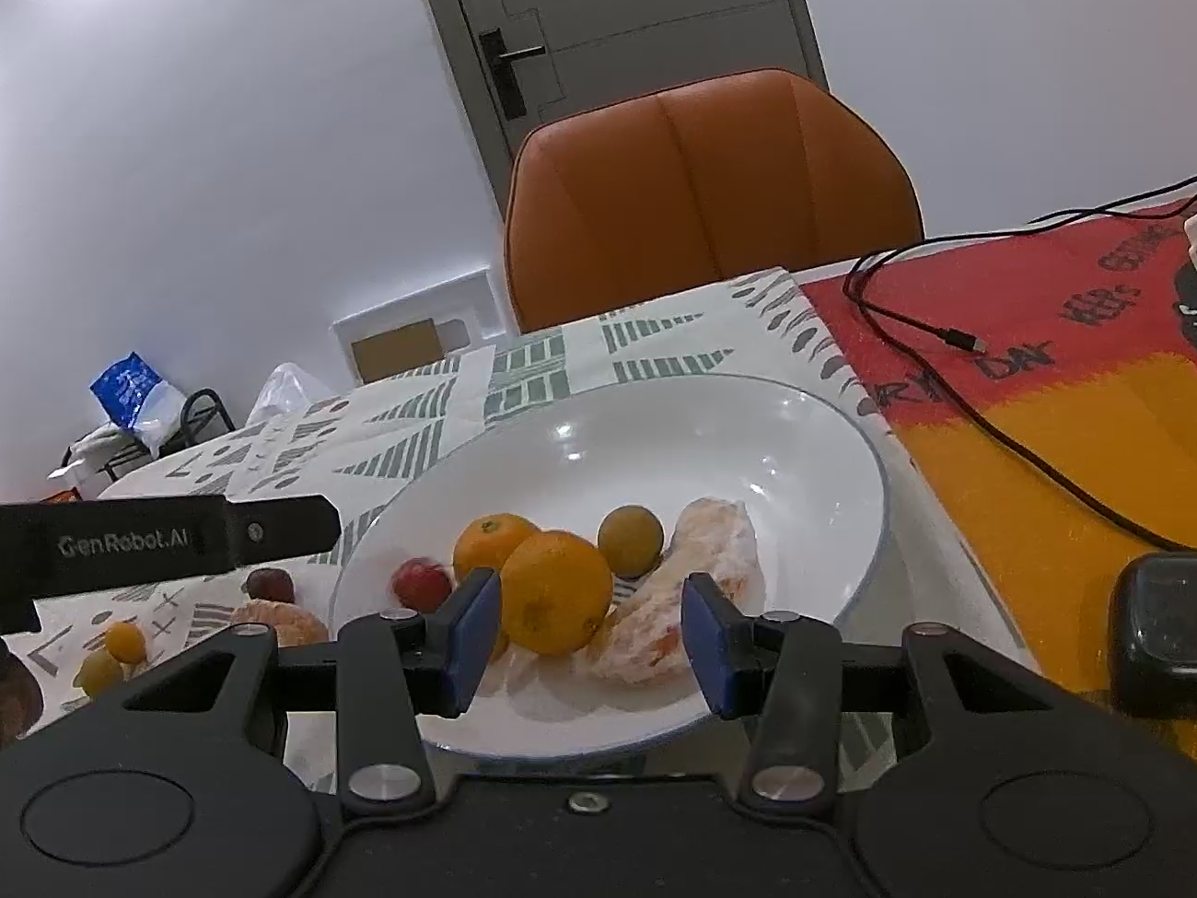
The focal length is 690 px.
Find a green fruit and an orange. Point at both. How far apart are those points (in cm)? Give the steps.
Green fruit: pixel (632, 537), depth ~ 25.3 cm
Orange: pixel (555, 578), depth ~ 22.1 cm
Offset in the image plane ~ 2.8 cm
Depth offset = 25.3 - 22.1 = 3.2 cm
Distance = sqrt(offset in the image plane**2 + depth offset**2) = sqrt(2.8**2 + 3.2**2) = 4.3 cm
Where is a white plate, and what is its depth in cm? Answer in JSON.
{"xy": [668, 441], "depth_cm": 31.0}
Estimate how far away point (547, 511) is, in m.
0.310
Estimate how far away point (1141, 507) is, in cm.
20.4
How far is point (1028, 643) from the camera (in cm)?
18.0
